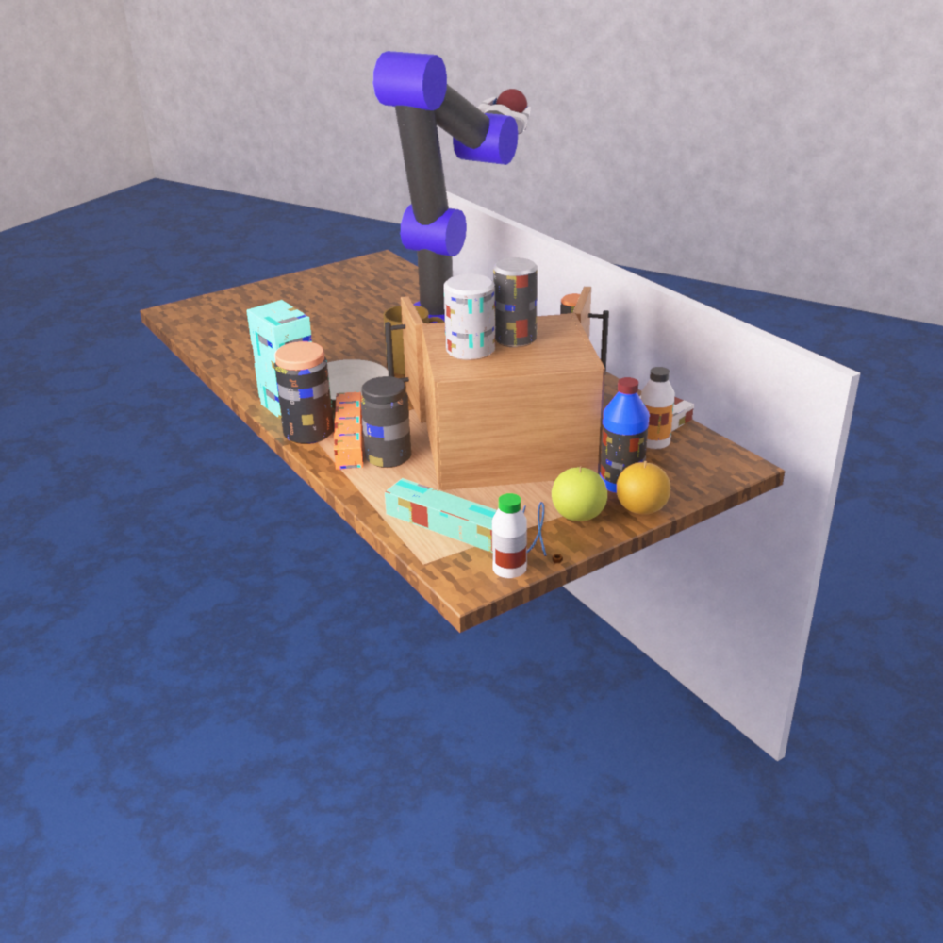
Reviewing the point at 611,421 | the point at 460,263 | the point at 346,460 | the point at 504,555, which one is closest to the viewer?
the point at 504,555

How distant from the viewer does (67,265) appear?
4.440 metres

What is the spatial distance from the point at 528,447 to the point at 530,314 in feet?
0.654

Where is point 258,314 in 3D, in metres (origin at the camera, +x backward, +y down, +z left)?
(-1.728, -0.261, 0.353)

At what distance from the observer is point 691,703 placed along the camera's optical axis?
217.4 cm

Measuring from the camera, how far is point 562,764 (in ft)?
6.701

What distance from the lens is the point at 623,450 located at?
1533mm

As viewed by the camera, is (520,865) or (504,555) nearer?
(504,555)

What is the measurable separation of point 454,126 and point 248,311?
1.710ft

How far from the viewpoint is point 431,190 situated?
6.291 ft

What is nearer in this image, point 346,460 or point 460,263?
point 346,460

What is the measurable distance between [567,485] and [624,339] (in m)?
0.635

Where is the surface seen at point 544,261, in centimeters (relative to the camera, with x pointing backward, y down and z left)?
(-216.4, -43.6, -15.2)

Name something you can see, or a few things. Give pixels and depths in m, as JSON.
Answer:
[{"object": "can", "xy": [516, 302], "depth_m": 1.544}]

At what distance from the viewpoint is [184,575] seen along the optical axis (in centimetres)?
258.2

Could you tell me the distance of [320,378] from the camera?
166.4 centimetres

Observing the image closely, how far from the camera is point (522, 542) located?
1.381 m

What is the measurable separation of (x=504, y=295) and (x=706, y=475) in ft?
1.374
